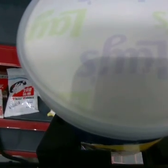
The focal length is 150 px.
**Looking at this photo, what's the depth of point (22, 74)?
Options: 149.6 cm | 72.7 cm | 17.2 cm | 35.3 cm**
72.7 cm

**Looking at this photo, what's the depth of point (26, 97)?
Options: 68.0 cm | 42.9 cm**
68.0 cm

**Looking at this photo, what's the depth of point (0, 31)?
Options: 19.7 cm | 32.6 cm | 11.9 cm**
32.6 cm

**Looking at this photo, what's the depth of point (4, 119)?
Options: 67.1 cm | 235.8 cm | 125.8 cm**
67.1 cm

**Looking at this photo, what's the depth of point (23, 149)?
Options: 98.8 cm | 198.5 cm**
98.8 cm

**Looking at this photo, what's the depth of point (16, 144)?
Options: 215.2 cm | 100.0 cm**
100.0 cm

